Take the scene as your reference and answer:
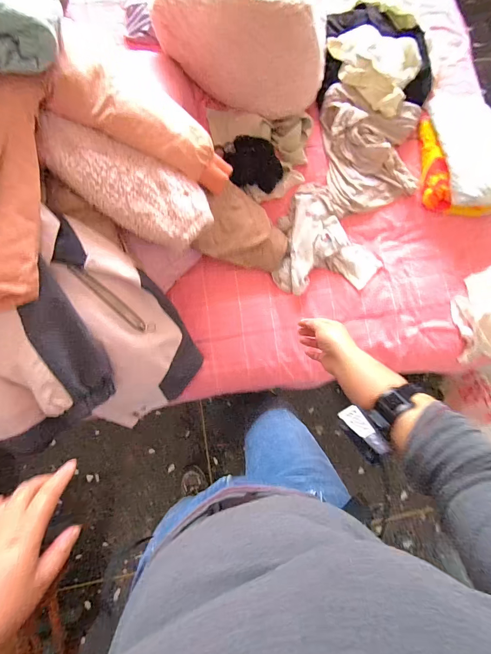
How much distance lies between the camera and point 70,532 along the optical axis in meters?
0.31

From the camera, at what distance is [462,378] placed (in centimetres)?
95.8

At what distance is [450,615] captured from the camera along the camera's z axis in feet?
0.52

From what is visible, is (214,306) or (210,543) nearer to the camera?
(210,543)

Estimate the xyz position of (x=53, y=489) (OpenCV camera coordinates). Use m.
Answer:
(-0.178, 0.151, 0.304)

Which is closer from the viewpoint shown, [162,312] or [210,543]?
[210,543]

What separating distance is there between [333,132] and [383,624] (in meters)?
0.81

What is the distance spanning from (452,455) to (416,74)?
80.9 centimetres

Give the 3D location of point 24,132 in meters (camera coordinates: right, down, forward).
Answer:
(-0.305, -0.269, 0.452)

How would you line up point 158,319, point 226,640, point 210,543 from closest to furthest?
point 226,640
point 210,543
point 158,319

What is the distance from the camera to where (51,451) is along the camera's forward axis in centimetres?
107.0

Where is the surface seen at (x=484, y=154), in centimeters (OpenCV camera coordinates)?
(54.3, -39.3, 74.7)

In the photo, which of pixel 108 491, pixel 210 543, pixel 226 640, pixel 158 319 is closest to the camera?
pixel 226 640

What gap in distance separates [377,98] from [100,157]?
0.60 m

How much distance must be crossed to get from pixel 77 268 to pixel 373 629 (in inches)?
21.64

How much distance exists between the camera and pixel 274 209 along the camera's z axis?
2.391ft

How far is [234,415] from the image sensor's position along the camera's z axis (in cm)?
118.2

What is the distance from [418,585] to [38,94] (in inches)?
26.40

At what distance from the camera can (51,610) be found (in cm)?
92.9

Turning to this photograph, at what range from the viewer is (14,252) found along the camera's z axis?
1.430 ft

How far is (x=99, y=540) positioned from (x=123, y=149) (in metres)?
1.15

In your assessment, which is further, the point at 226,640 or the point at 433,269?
the point at 433,269

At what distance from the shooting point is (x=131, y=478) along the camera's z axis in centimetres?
113.1
